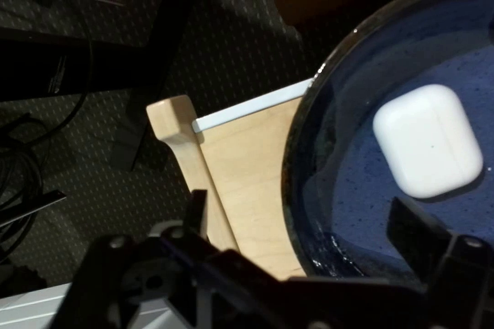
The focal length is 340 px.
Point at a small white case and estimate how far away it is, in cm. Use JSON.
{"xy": [428, 142], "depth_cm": 18.7}
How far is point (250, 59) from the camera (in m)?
0.917
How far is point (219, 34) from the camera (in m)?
0.914
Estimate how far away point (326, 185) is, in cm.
20.4
